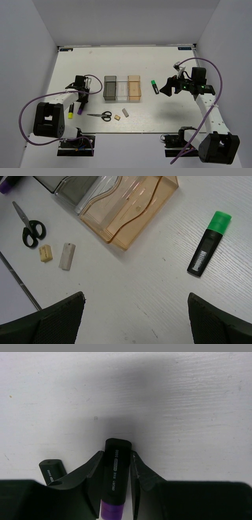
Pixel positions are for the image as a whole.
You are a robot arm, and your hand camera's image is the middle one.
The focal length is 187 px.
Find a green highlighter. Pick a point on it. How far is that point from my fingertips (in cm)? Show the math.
Where the fingertips would meet: pixel (135, 296), depth: about 14.9 cm
Green highlighter: pixel (209, 244), depth: about 28.4 cm
Forward = object depth - fingertip depth = 28.4 - 14.9 = 13.5 cm
Right of the fingertips: about 10.7 cm
Down from the fingertips: about -6.6 cm
Total distance = sqrt(forward^2 + right^2 + down^2) = sqrt(13.5^2 + 10.7^2 + (-6.6)^2) = 18.4 cm
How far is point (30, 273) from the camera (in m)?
0.420
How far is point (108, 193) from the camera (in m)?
0.323
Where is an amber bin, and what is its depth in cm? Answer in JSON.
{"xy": [134, 202], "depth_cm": 35.4}
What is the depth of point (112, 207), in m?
0.369
